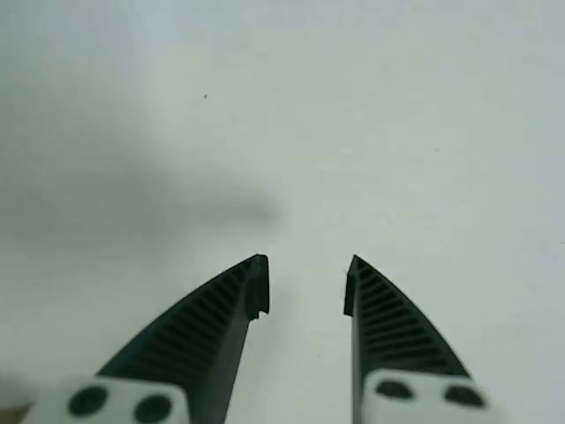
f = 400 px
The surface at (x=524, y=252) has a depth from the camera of 17.5 centimetres.
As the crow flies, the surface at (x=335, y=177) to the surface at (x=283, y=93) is 3.7 centimetres.
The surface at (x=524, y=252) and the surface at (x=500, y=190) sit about 3.2 centimetres from each other.
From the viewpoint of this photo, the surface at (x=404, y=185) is 15.9 centimetres away.
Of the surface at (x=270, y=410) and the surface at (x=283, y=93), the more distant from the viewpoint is the surface at (x=270, y=410).
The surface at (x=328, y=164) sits 15.2 centimetres from the camera.
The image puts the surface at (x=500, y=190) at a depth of 16.6 centimetres.
